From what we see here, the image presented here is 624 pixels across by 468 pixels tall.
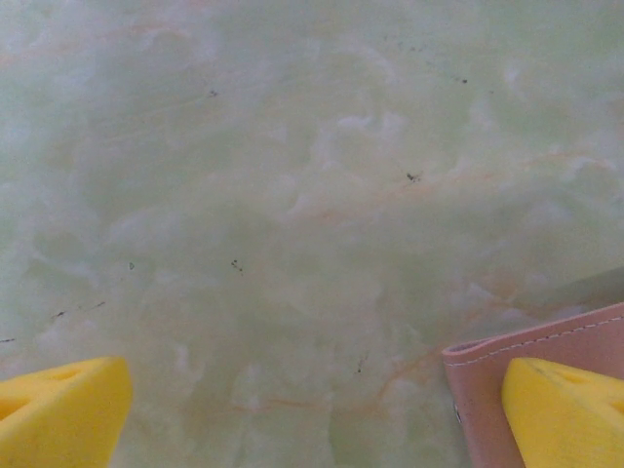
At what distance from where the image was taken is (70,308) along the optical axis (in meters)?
0.105

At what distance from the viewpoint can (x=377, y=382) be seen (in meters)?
0.102

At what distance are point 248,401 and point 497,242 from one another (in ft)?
0.261

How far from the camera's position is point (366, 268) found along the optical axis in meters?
0.103

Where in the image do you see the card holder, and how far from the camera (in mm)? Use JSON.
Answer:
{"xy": [546, 339], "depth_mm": 93}

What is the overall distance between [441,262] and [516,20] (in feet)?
0.231

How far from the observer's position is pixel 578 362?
9.3cm

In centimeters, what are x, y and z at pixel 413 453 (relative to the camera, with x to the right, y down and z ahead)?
(2.7, 5.8, 10.0)

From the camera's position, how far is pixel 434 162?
0.104 metres

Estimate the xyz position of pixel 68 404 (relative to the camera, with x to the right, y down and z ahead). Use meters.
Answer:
(-0.047, 0.033, 0.073)

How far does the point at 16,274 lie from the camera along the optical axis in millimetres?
106

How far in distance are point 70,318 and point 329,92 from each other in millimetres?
95

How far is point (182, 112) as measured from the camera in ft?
0.350

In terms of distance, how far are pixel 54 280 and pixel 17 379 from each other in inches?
1.35

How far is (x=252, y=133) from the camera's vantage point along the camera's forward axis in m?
0.106
